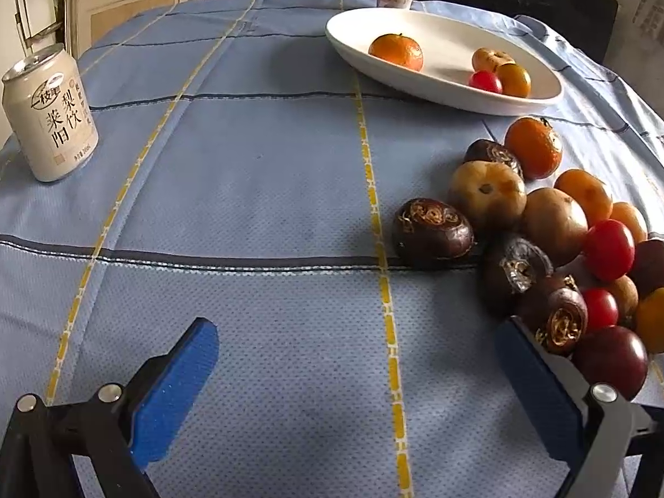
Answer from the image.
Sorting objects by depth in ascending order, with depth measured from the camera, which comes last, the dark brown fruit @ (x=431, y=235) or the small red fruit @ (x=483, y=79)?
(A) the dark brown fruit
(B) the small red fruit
B
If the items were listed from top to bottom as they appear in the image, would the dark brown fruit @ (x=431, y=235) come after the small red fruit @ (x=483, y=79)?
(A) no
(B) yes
B
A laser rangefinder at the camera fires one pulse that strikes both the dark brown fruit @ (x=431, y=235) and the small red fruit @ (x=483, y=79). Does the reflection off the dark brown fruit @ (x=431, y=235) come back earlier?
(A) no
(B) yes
B
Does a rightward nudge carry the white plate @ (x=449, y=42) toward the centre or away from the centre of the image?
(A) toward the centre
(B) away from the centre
B
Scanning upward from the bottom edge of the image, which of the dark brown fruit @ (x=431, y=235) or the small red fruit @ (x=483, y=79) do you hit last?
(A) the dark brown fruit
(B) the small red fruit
B
